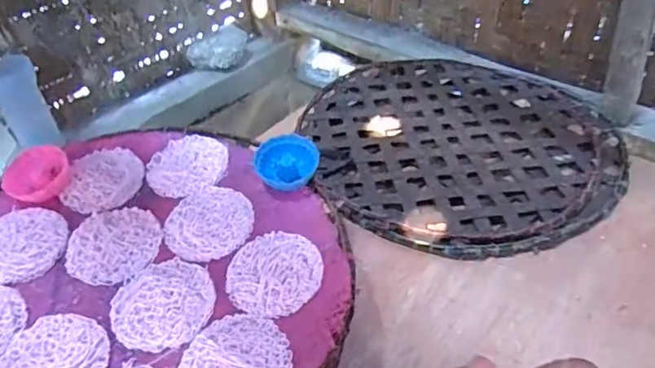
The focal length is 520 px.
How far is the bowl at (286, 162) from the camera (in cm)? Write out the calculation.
Endpoints: (253, 162), (319, 162)
Real size ~ 6.5 cm
Size in the image = 319 - 253 = 66 px
Depth = focal length * real size / size in the image = 520 * 6.5 / 66 = 51.2 cm
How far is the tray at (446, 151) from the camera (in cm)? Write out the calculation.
Endpoints: (301, 115), (619, 201)
Real size ~ 43.6 cm
Size in the image = sqrt((619 - 301)**2 + (201 - 115)**2) = 329 px
Depth = focal length * real size / size in the image = 520 * 43.6 / 329 = 68.9 cm
